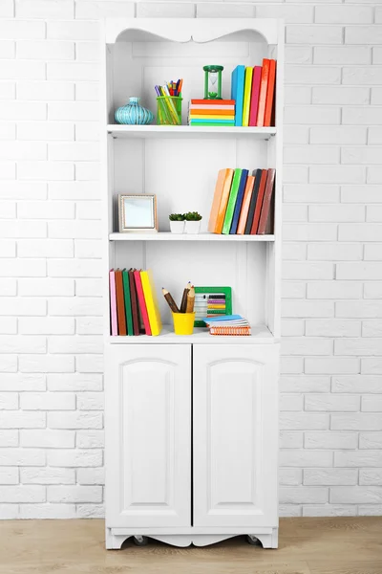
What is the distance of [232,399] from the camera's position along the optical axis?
2635 millimetres

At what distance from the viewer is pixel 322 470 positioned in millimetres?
2998

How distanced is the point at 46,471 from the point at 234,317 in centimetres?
107

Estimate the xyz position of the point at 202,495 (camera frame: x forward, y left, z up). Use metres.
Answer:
(2.66, -0.05, -0.81)

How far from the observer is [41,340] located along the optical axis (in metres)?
2.91

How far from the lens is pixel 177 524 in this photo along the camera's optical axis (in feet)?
8.74

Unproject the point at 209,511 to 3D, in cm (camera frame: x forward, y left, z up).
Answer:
(266, -7, -87)

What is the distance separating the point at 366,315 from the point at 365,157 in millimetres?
668

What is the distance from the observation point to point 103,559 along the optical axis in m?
2.62

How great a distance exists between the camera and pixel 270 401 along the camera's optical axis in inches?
104

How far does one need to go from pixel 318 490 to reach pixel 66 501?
1104mm

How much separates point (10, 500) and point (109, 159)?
1.53 metres

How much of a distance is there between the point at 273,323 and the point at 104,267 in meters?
0.68

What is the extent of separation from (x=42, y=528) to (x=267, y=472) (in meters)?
0.99

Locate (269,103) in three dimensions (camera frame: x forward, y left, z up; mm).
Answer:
(2564, -296, 687)

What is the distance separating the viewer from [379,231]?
9.51ft

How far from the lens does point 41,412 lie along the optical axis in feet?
9.64

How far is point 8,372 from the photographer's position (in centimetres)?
292
